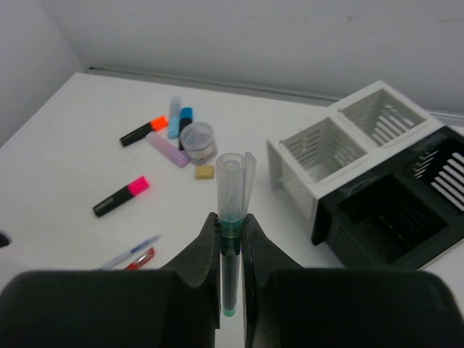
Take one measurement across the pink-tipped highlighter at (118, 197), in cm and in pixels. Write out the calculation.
Real size ≈ 10.4 cm
Endpoints: (95, 213), (147, 180)
Apparent size = √((147 − 95)² + (213 − 180)²) = 62 px
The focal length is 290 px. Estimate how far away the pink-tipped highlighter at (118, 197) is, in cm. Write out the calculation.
Depth = focal length × real size ÷ apparent size = 290 × 10.4 ÷ 62 = 48.6 cm
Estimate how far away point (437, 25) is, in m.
0.446
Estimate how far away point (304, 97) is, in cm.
61.3
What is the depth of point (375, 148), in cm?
33.5
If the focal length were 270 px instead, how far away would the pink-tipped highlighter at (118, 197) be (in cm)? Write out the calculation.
Depth = focal length × real size ÷ apparent size = 270 × 10.4 ÷ 62 = 45.3 cm
